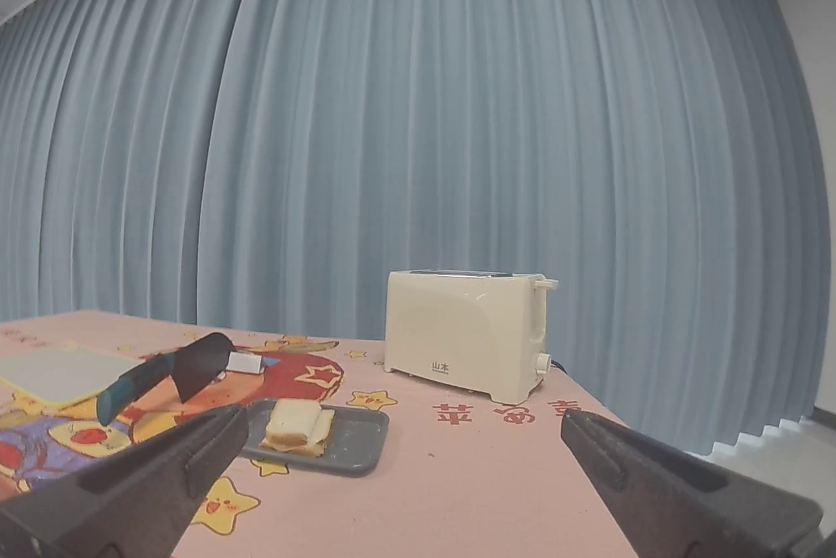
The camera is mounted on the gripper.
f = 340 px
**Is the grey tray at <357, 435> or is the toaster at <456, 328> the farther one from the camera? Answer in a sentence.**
Between the toaster at <456, 328> and the grey tray at <357, 435>, the one that lies farther from the camera is the toaster.

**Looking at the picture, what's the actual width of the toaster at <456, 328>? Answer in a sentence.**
From the image, the width of the toaster at <456, 328> is estimated at 15.5 centimeters.

